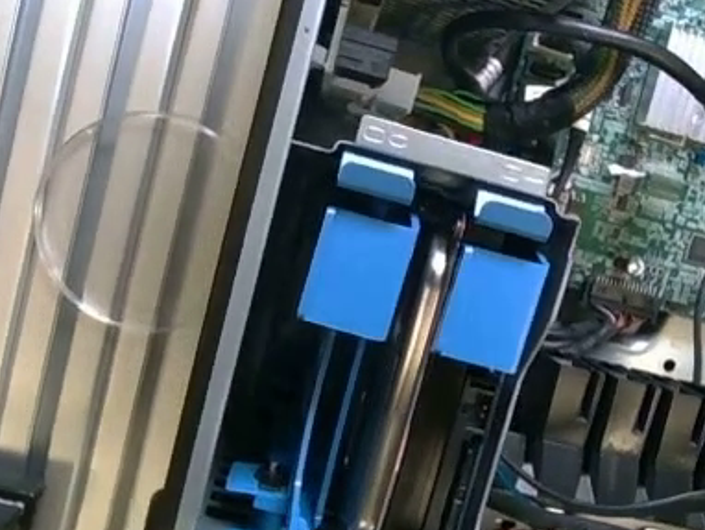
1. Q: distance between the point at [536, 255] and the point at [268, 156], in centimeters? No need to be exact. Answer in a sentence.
The 3D distance between the point at [536, 255] and the point at [268, 156] comes to 7cm.
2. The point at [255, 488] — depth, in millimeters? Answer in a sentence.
The z-distance from the camera to the point at [255, 488] is 201mm.
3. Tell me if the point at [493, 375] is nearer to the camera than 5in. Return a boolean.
false
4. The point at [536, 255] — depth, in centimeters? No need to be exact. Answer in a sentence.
The distance from the camera to the point at [536, 255] is 17cm.
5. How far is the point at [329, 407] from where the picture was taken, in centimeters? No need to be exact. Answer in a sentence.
Seen from the camera, the point at [329, 407] lies at a depth of 19cm.
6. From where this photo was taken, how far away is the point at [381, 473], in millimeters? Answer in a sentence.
In camera coordinates, the point at [381, 473] has a depth of 175mm.
